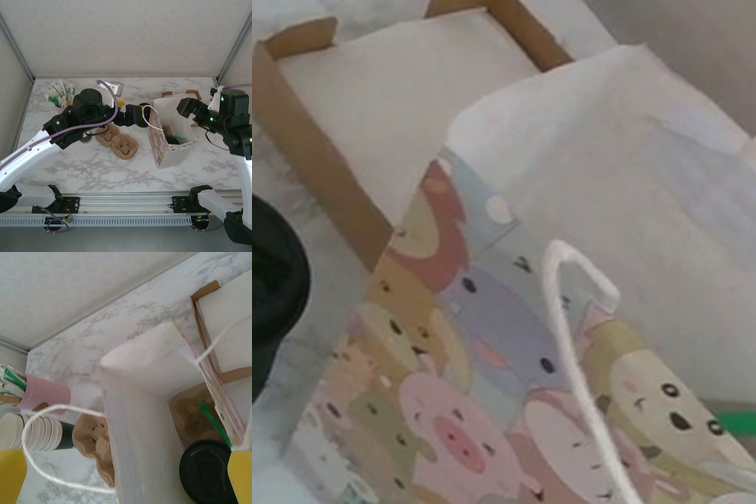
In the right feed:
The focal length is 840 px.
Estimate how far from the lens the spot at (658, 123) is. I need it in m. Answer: 0.335 m
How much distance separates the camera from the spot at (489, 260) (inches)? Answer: 10.4 in
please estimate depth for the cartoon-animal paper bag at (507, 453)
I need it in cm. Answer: 31.1 cm
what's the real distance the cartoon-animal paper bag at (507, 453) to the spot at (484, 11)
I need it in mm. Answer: 438 mm
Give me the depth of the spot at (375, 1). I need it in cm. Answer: 67.2 cm
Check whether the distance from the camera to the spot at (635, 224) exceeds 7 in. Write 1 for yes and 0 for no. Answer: 1
